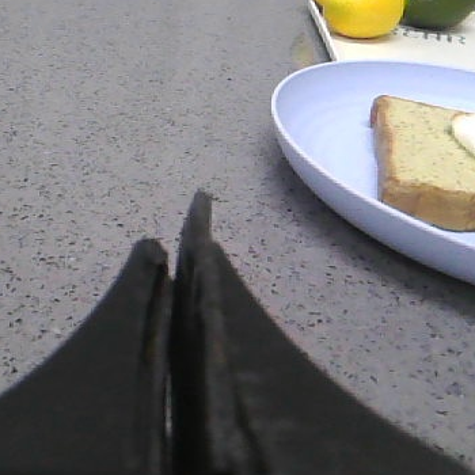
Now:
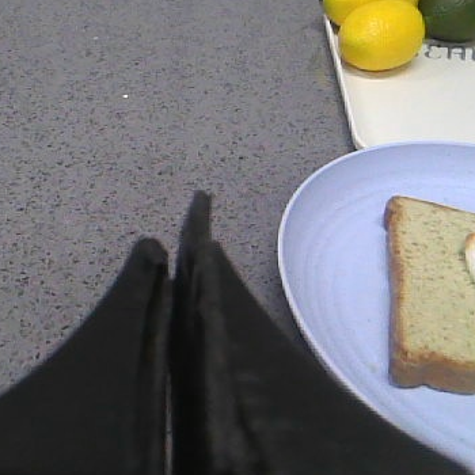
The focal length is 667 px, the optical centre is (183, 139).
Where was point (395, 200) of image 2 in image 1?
[382, 97]
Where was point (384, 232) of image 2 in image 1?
[370, 128]
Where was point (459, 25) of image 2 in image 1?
[435, 8]
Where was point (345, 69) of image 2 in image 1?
[328, 35]
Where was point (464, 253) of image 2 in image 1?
[451, 128]
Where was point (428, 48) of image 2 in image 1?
[405, 30]
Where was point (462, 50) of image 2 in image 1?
[437, 35]
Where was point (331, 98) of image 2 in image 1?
[316, 51]
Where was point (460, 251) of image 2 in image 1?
[446, 129]
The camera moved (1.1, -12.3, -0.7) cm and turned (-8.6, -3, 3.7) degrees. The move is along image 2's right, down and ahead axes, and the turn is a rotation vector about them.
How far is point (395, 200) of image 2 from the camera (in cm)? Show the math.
Same point in image 1: (382, 97)
Lens distortion: small
Corrected for the turn = (382, 97) rotated by (8.6, 3, -3.7) degrees = (419, -21)
Shift in y = -21 - 200 = -221 px
Pixels from centre = -21 - 139 = -160 px
Depth = (focal length · move down - pixels from centre · move ahead) / shift = (667 · (-12.3) - (-160) · (-0.7)) / (-221) = (-8204.1 - 112) / (-221) = -8316.1 / (-221) = 37.6 cm
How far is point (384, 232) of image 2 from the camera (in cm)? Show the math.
Same point in image 1: (370, 128)
Lens distortion: small
Corrected for the turn = (370, 128) rotated by (8.6, 3, -3.7) degrees = (407, 12)
Shift in y = 12 - 232 = -220 px
Pixels from centre = 12 - 139 = -127 px
Depth = (focal length · move down - pixels from centre · move ahead) / shift = (667 · (-12.3) - (-127) · (-0.7)) / (-220) = (-8204.1 - 88.9) / (-220) = -8293 / (-220) = 37.7 cm
